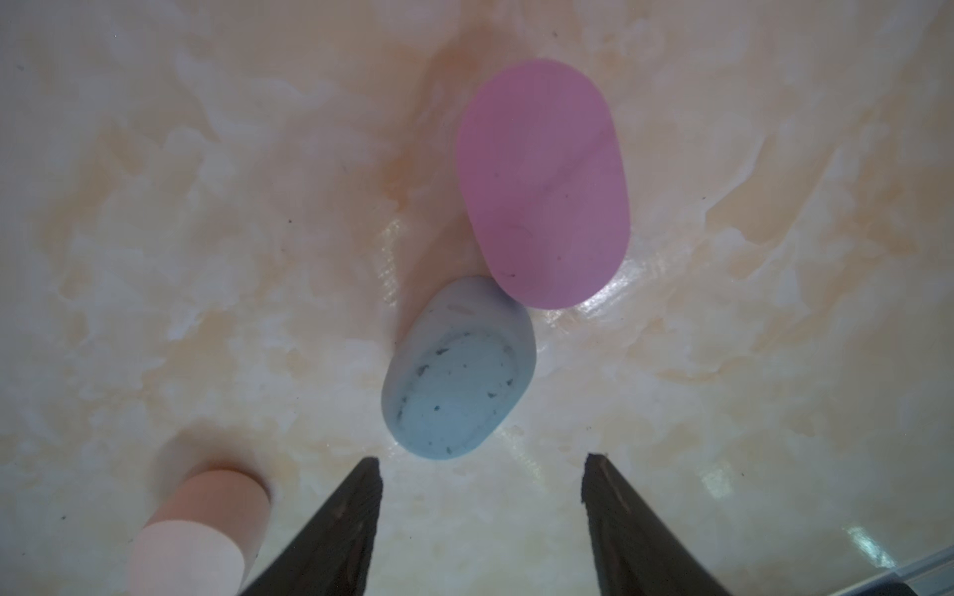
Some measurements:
Before approaching the purple case near 541,186, how far must I move horizontally and vertically to be lined up?
=> The lateral and vertical move bringing the gripper in line with the purple case near 541,186 is 1.5cm right and 7.1cm up.
What's the approach distance from the fingertips to the purple case near 541,186?
=> The along-axis distance from the fingertips to the purple case near 541,186 works out to 2.4cm.
Check the distance from my fingertips to the light blue charging case near 459,369.
=> The gap from the gripper tips to the light blue charging case near 459,369 is around 2.9cm.
